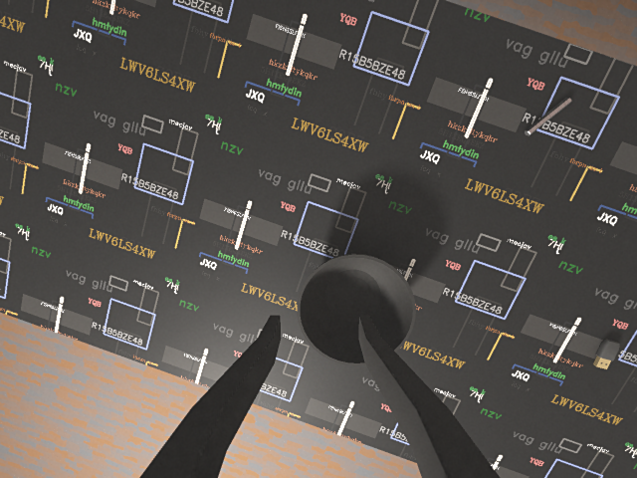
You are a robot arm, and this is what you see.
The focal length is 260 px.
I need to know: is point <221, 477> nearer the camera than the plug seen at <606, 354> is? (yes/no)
no
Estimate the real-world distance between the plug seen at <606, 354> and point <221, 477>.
1784 mm
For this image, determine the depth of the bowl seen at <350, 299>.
310 mm
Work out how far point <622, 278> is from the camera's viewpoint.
288 mm
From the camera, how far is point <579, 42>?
963 mm
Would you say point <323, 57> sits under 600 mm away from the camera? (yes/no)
yes
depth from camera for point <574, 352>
306 mm
